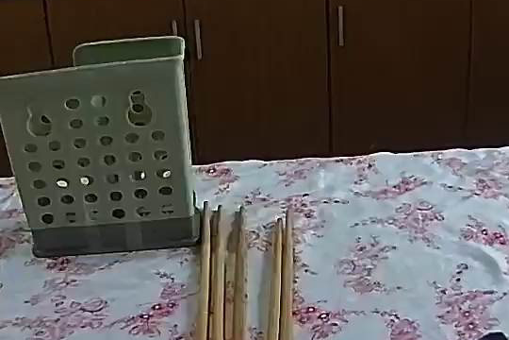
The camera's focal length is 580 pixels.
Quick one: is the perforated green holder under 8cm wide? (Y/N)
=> N.
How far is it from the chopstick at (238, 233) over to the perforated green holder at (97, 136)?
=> ~12.7cm.
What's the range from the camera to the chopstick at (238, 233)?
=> ~43.2cm.
